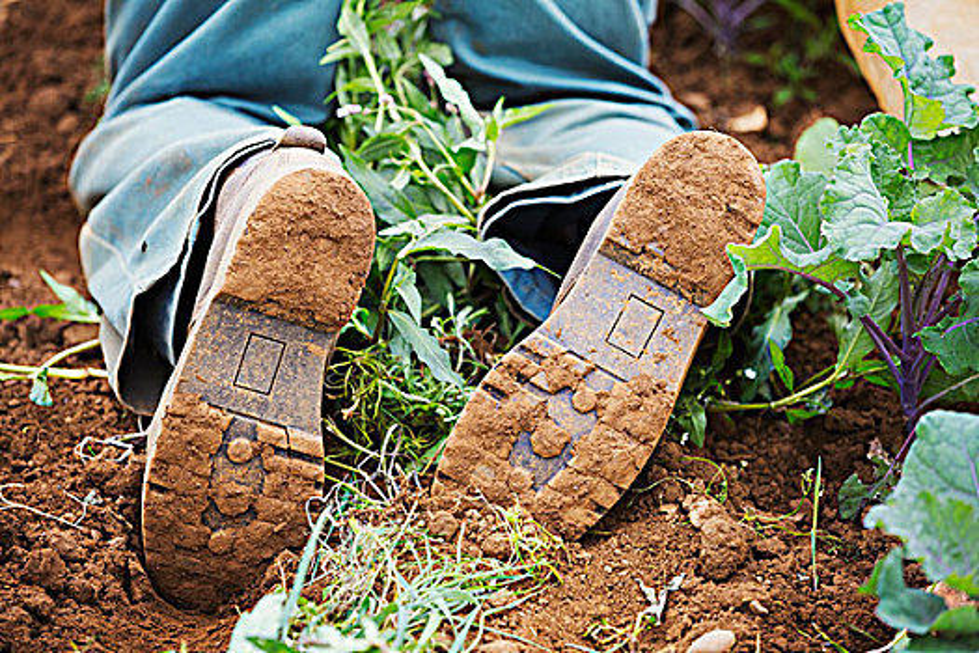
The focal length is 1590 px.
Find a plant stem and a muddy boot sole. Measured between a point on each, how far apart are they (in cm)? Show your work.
Plant stem: at (864, 319), depth ≈ 101.0 cm
Muddy boot sole: at (254, 390), depth ≈ 94.1 cm
Offset in the image plane ≈ 37.9 cm
Depth offset = 101.0 - 94.1 = 6.9 cm
Distance = √(offset in the image plane² + depth offset²) = √(37.9² + 6.9²) = 38.5 cm
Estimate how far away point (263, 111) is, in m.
1.17
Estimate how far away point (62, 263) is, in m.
1.33
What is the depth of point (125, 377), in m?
1.06
